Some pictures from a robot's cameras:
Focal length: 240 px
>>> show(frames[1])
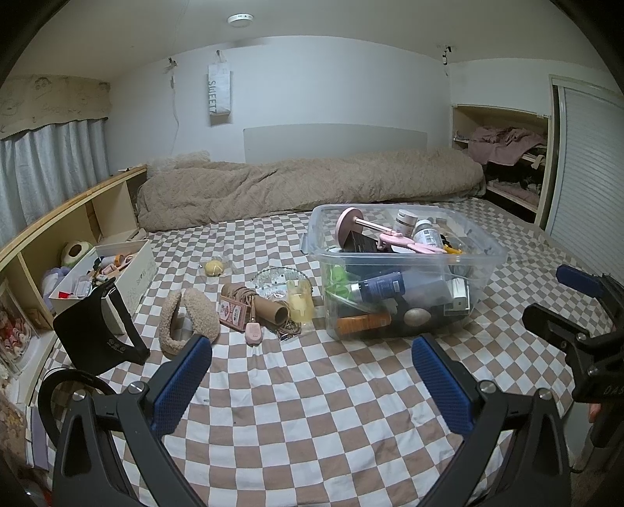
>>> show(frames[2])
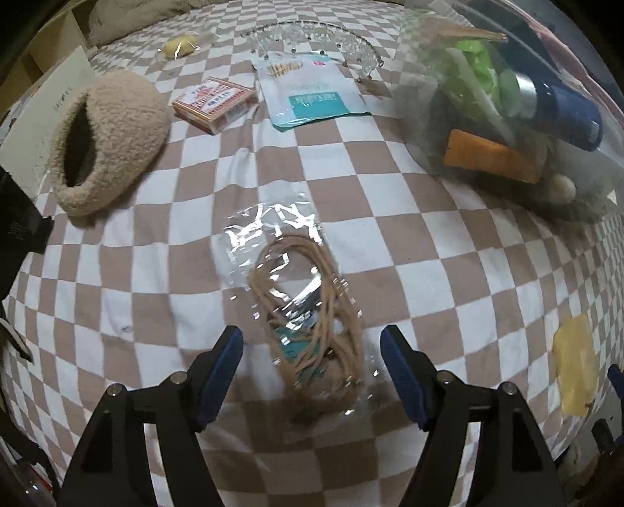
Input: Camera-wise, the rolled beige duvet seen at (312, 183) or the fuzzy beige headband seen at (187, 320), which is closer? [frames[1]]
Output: the fuzzy beige headband
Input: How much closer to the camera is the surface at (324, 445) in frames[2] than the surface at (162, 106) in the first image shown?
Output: 771 millimetres
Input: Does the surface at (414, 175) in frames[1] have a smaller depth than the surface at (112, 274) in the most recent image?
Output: no
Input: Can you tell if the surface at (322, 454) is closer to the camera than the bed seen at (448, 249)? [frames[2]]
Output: yes
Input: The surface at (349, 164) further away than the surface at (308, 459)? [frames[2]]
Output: yes
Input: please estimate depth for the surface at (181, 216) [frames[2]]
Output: 156 millimetres
